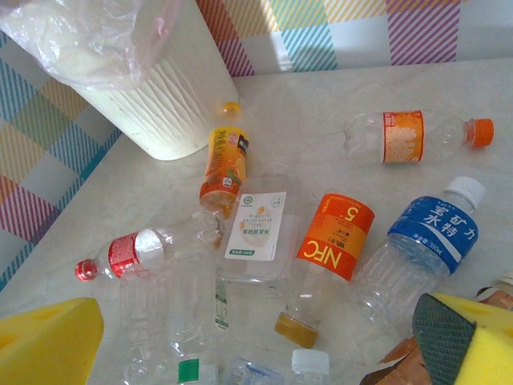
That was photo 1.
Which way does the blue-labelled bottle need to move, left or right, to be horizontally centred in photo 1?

left

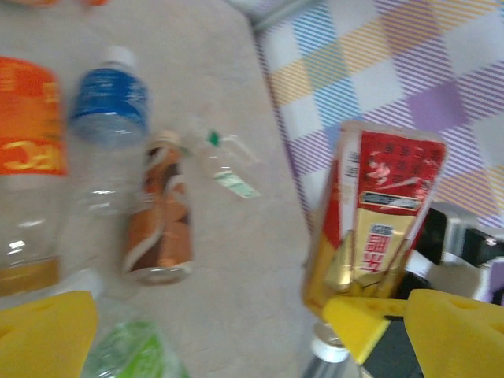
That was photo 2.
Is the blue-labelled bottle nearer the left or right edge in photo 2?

left

